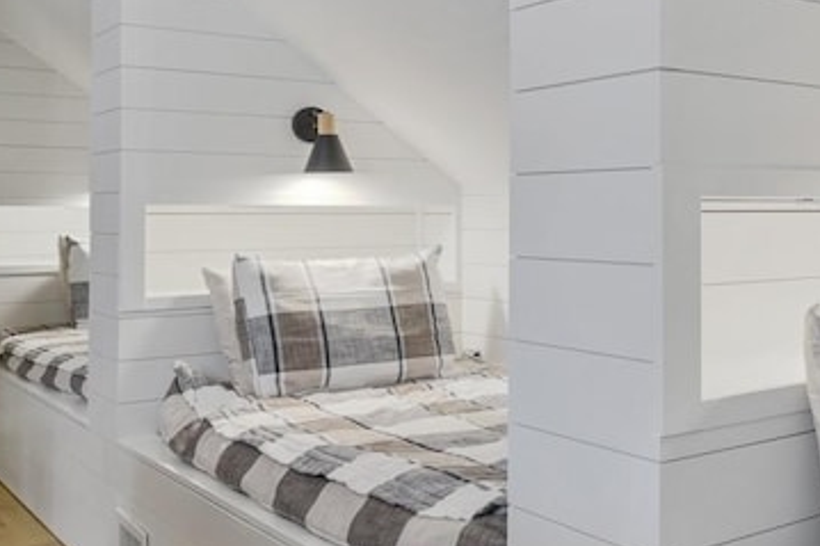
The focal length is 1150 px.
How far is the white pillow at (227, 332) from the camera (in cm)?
321.1
